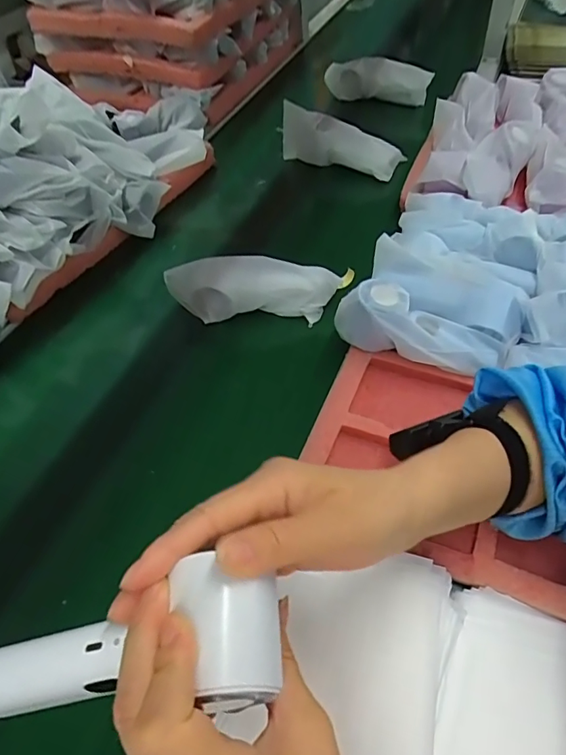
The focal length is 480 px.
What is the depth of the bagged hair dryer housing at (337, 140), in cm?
75.2
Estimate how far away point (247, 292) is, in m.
0.537
